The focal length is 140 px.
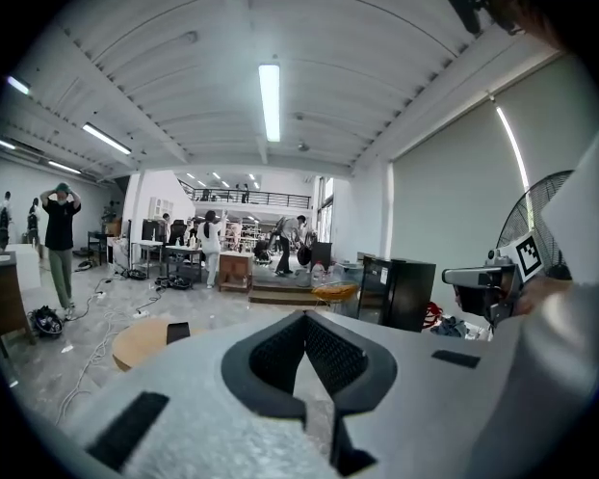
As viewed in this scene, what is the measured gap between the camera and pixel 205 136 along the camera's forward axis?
6.864 feet

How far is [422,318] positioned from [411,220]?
1.350 metres

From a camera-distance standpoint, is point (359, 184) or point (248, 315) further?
point (359, 184)

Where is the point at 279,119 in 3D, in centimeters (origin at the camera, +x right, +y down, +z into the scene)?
(-24.3, -145.3, 144.4)

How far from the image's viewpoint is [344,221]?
356.1 cm

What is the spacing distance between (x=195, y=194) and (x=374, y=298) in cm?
725.7

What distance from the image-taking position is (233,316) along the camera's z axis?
180.4cm

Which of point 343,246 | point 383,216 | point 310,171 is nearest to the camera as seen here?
point 383,216

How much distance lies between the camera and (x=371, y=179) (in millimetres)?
2364

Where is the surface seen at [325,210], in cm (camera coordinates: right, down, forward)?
(104.0, -118.5, 579.4)

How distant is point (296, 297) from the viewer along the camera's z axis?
252.3 cm

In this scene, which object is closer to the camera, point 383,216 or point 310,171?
point 383,216

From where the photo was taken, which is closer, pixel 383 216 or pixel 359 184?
pixel 383 216

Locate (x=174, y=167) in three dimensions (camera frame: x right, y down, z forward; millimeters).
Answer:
(-3020, -1746, 2657)

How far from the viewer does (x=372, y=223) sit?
230.5 cm

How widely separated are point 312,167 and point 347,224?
60.84 inches

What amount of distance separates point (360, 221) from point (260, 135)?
7.692 feet

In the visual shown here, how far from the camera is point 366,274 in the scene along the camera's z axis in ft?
3.635

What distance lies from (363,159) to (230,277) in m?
3.631

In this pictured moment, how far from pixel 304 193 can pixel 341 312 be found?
4.918 m

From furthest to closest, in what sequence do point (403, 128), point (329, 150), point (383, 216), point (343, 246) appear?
point (343, 246) > point (329, 150) > point (383, 216) > point (403, 128)

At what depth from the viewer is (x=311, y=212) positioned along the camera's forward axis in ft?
19.359

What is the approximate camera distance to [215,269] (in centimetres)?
275.6
